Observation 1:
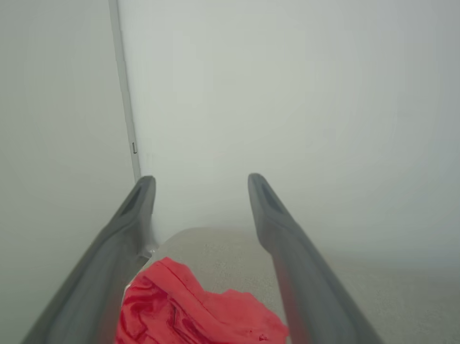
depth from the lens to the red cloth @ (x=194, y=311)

25.6 centimeters

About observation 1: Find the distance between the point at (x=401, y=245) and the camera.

57.3 centimeters

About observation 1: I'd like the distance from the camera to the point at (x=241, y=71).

53.8 centimeters

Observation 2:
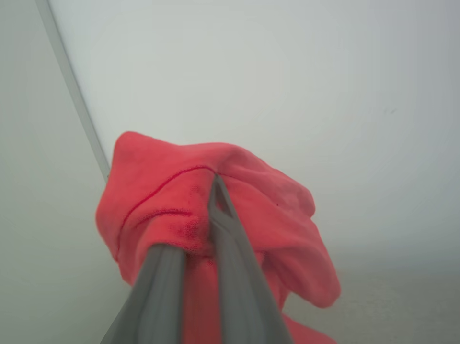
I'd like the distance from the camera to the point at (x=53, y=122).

49.4 centimeters

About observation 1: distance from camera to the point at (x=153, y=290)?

27.5 centimeters

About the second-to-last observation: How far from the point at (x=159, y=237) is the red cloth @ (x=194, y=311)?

63.8 centimeters

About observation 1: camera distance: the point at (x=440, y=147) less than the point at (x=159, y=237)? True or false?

true

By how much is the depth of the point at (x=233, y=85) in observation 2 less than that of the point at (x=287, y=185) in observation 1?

12.3 centimeters

